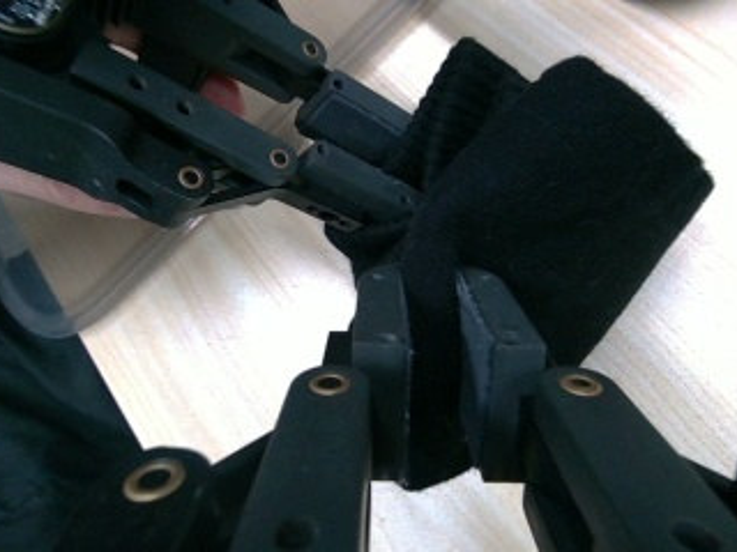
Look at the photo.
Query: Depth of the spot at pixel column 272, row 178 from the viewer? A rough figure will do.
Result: about 12 cm
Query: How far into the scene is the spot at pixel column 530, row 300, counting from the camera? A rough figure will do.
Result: about 10 cm
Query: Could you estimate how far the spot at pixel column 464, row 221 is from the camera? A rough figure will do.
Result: about 9 cm
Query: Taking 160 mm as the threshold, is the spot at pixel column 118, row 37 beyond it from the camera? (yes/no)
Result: no
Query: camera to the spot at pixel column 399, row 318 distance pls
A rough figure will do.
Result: about 8 cm
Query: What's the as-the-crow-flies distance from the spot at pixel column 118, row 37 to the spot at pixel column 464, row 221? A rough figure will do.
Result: about 10 cm
